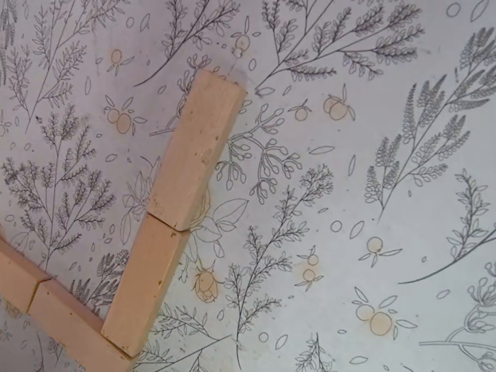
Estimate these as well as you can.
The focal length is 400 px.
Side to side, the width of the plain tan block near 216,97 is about 3.2 centimetres.
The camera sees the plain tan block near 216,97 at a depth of 23.5 centimetres.
